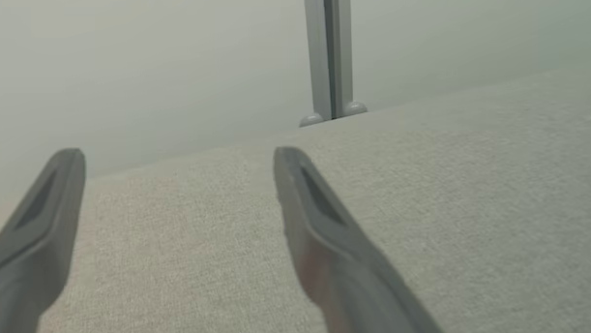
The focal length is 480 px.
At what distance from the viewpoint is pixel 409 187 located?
369 millimetres

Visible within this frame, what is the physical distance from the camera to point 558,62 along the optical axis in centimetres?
91.1

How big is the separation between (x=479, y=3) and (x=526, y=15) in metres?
0.091

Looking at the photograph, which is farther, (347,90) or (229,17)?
(347,90)

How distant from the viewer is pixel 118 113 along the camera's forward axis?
0.714 m

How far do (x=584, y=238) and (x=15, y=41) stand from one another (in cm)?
66.5

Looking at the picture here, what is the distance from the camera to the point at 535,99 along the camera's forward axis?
488 millimetres

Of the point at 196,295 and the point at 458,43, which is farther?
the point at 458,43

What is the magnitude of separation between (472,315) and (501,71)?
2.321ft

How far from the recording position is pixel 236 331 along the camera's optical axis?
26.8 cm

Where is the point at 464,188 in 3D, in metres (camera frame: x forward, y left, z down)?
(0.364, -0.113, 0.013)

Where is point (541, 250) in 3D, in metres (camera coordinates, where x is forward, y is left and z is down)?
(0.307, -0.133, 0.044)

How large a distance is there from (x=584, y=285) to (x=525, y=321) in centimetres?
4.2

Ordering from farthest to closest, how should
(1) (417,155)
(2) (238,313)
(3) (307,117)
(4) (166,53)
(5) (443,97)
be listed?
1. (3) (307,117)
2. (4) (166,53)
3. (5) (443,97)
4. (1) (417,155)
5. (2) (238,313)

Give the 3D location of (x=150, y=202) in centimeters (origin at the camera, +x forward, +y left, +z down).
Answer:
(39.0, 11.8, 3.2)

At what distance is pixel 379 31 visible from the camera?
78.5cm

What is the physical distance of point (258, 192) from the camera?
384 mm

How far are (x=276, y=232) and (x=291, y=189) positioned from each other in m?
0.245

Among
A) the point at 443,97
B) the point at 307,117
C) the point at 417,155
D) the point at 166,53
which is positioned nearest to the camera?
the point at 417,155

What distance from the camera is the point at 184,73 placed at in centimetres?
71.5

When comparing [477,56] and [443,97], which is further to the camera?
[477,56]

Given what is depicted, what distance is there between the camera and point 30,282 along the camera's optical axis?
70mm

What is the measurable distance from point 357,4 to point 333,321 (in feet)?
2.396
